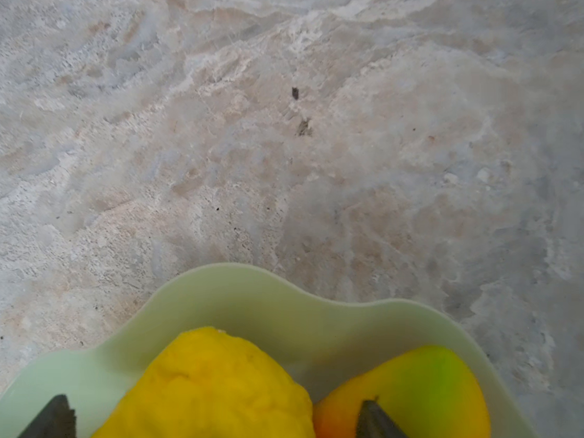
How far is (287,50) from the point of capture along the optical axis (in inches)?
7.53

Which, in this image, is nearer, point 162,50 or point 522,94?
point 162,50

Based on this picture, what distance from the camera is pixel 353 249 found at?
0.608 feet

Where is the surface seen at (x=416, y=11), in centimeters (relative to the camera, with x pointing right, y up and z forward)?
(6.4, 10.4, 20.2)

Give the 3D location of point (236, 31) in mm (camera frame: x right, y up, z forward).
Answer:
(-32, 96, 189)

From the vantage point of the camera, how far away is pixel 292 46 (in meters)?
0.192

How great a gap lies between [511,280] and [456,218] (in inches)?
1.46

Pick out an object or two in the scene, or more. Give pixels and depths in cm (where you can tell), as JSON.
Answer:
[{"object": "pale mint-green ruffled bowl", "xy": [248, 280]}, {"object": "red-yellow mango", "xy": [427, 389], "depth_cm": 10.9}, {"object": "lumpy yellow plastic fruit", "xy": [199, 426]}]

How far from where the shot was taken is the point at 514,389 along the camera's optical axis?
18.8cm

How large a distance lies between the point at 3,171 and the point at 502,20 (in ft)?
0.907

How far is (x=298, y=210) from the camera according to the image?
18.4 centimetres

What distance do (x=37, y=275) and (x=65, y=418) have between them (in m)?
0.118

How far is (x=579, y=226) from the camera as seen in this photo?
0.200 m

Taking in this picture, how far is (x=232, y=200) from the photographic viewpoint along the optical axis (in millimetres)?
180

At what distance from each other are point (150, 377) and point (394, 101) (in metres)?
0.169

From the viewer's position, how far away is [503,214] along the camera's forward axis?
19.6cm
